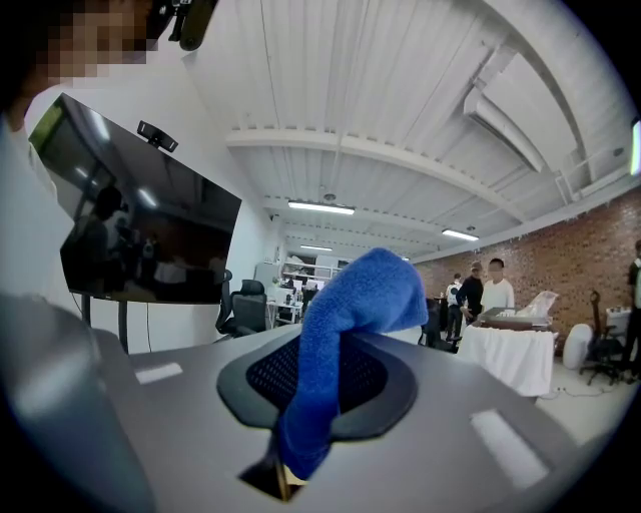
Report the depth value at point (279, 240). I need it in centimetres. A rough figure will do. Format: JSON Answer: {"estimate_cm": 399}
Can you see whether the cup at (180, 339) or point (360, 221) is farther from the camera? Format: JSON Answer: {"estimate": null}
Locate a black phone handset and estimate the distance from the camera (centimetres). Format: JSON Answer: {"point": null, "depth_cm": null}
